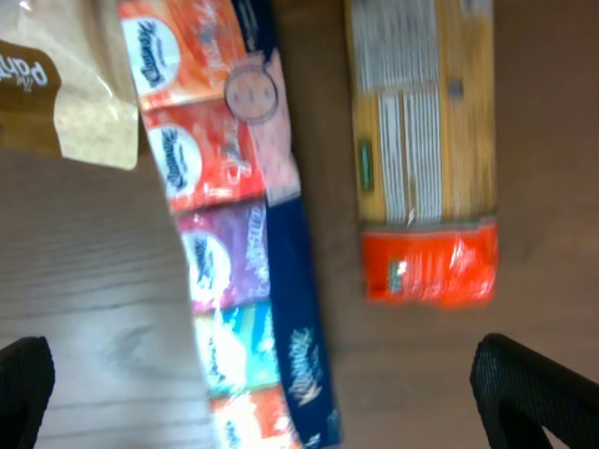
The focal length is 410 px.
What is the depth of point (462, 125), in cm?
22.6
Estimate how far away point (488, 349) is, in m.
0.083
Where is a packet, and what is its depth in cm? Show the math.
Location: (421, 50)
Endpoints: (355, 154), (493, 152)
Apparent span = sqrt((493 - 355)^2 + (154 - 152)^2) = 138 px
Physical span: about 7.9 cm
Distance = focal length * physical span / apparent span = 410 * 7.9 / 138 = 23.5 cm
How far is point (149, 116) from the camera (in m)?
0.197
